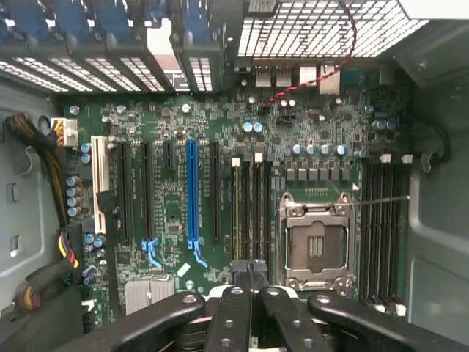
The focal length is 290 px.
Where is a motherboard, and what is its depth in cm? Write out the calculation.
Pixel: (187, 185)
Edges: (69, 213), (405, 182)
Apparent span = sqrt((405 - 69)^2 + (213 - 182)^2) = 337 px
Physical span: about 31.7 cm
Distance from the camera = focal length * physical span / apparent span = 290 * 31.7 / 337 = 27.3 cm
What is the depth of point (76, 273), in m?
0.255
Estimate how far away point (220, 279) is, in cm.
27.8
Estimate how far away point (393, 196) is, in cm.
27.7
